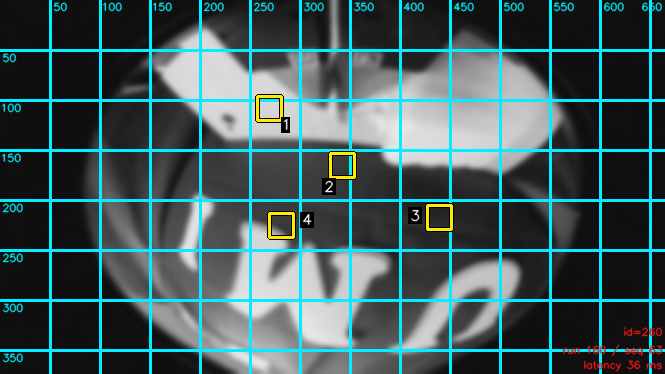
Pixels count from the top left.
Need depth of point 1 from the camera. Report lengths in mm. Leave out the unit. 427
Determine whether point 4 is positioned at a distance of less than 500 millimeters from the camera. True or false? true
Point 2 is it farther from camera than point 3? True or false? true
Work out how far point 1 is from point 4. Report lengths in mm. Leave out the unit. 380
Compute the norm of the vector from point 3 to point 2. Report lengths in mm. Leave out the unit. 263
